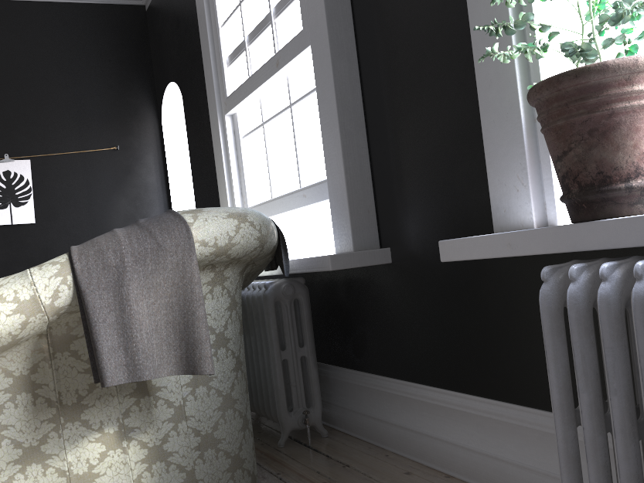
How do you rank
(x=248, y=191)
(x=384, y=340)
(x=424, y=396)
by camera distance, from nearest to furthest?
(x=424, y=396) < (x=384, y=340) < (x=248, y=191)

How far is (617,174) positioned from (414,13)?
135 cm

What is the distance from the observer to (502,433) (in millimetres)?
2383

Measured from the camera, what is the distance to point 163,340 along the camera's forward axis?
7.26 feet

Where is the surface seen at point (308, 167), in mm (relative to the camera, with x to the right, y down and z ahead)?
(-69, -386, 3584)

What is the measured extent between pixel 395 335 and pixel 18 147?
4.46m

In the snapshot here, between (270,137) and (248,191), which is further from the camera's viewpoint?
(248,191)

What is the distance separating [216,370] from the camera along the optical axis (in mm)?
2542

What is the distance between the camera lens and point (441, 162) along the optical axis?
102 inches

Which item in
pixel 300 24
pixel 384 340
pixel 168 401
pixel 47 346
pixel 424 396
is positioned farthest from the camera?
pixel 300 24

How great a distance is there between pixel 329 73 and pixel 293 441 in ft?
5.89

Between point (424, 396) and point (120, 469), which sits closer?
point (120, 469)

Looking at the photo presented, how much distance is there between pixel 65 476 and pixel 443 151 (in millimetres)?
1754

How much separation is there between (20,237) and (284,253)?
3994mm

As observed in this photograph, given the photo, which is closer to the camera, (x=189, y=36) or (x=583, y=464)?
(x=583, y=464)

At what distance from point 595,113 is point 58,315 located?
5.32 ft

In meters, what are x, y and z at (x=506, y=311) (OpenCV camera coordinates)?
(0.62, 0.24, 2.34)

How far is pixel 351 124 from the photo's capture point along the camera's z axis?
3.03m

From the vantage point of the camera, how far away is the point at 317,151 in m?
3.47

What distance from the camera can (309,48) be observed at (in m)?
3.29

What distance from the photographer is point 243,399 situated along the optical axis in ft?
8.82

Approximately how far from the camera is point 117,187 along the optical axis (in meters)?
6.39

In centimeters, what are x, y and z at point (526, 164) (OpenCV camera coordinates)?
(59, -22, 200)
